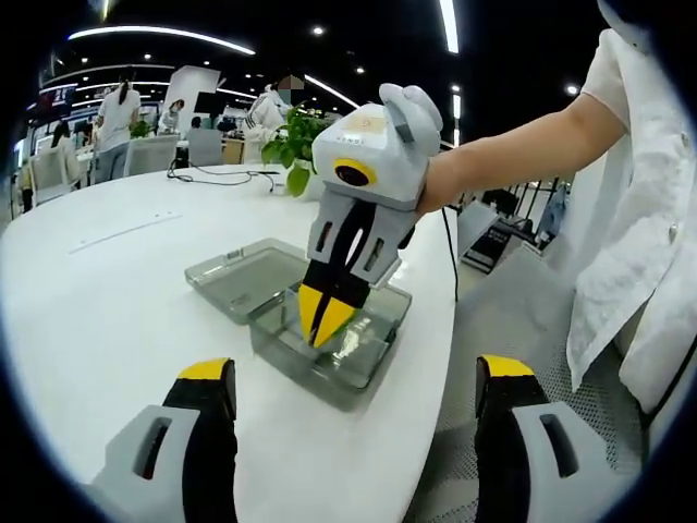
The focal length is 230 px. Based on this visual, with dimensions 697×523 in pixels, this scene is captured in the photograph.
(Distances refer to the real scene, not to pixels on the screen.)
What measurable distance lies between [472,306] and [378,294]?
6.82 inches

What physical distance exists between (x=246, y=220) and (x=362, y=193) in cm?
38.0

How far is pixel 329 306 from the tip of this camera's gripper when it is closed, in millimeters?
61

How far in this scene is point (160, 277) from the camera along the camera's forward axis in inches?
8.92

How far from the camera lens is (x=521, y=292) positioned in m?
0.256

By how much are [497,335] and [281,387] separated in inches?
10.16

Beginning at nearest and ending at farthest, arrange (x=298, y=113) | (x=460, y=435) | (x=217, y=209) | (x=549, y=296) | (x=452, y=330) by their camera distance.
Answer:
1. (x=460, y=435)
2. (x=549, y=296)
3. (x=452, y=330)
4. (x=217, y=209)
5. (x=298, y=113)

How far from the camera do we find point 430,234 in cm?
75.3

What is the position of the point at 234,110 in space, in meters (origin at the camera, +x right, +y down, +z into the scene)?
(-2.682, -3.383, 3.864)

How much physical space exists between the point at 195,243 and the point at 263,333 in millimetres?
261

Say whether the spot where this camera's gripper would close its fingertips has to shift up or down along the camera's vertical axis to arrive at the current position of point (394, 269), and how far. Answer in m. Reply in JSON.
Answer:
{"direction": "up", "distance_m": 0.052}

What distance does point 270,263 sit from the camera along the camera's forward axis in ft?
0.983

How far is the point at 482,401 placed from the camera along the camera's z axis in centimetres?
7.2

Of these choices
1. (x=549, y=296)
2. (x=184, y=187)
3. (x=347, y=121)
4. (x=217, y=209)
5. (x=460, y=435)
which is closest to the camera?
(x=347, y=121)

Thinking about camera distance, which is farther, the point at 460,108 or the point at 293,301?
the point at 460,108

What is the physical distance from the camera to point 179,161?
1.901m

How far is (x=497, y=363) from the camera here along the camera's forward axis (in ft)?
0.287

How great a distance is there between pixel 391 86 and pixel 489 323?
0.304m

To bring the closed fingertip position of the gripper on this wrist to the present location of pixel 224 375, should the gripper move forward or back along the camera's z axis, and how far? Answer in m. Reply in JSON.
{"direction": "back", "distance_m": 0.040}

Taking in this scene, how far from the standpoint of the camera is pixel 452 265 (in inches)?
21.62

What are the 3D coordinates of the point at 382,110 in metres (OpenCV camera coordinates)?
(0.018, -0.091, 0.117)

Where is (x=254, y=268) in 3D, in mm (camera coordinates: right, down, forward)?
(-128, 11, 277)

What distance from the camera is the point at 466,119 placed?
3.749m

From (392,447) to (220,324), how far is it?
0.673ft

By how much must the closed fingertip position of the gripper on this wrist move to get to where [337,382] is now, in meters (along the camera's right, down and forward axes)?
(-0.015, 0.030, 0.033)

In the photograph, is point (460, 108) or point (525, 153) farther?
point (460, 108)
